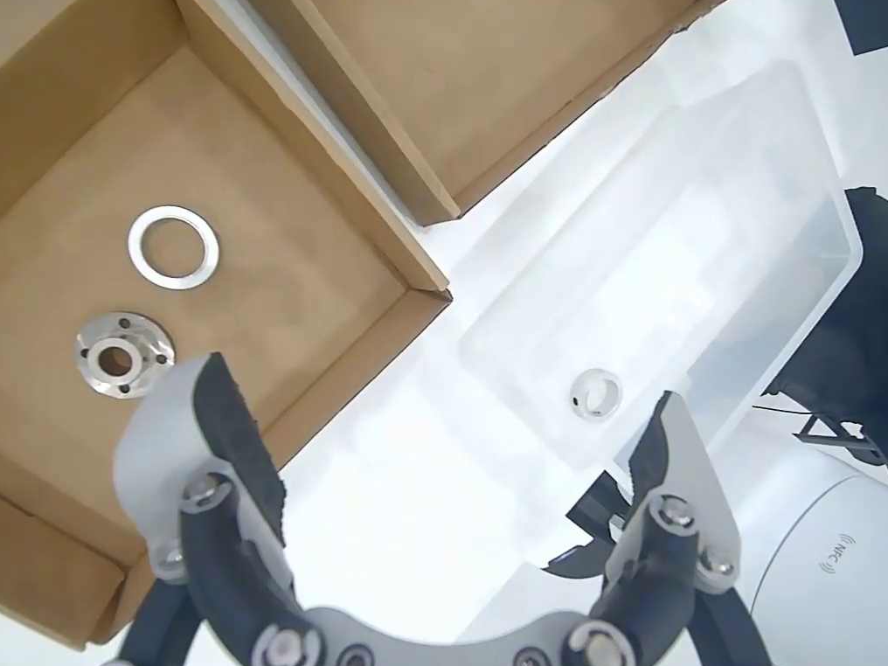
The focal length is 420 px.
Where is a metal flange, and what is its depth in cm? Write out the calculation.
Location: (124, 343)
Opposite edges: (90, 386), (152, 319)
Size in the image = √((152 − 90)² + (386 − 319)²) = 91 px
Real size ≈ 5.6 cm
Distance from the camera = focal length × real size / size in the image = 420 × 5.6 / 91 = 25.8 cm
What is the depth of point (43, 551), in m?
0.255
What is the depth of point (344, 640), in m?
0.061
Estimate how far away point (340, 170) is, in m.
0.227
